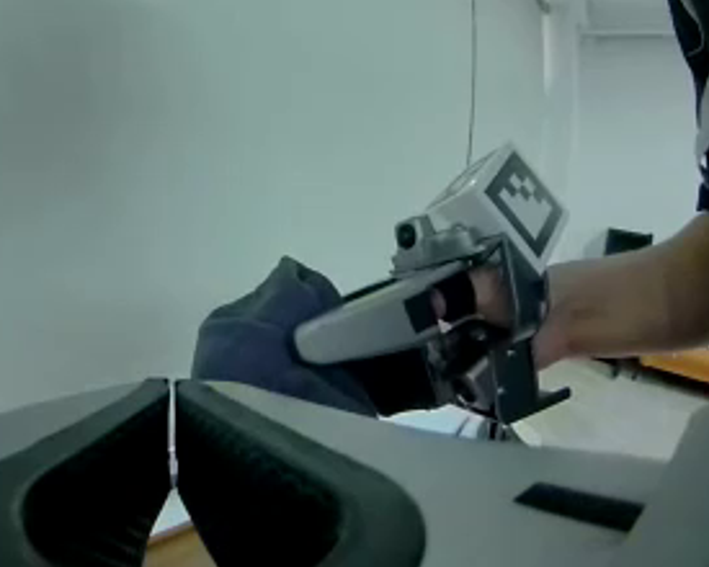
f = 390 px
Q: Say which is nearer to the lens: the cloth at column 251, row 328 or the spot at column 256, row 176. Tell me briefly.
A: The cloth at column 251, row 328 sits closer.
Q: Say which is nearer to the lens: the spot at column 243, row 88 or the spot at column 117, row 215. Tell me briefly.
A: The spot at column 117, row 215 sits closer.
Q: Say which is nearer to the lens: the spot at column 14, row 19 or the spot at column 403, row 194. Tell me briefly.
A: The spot at column 14, row 19 sits closer.
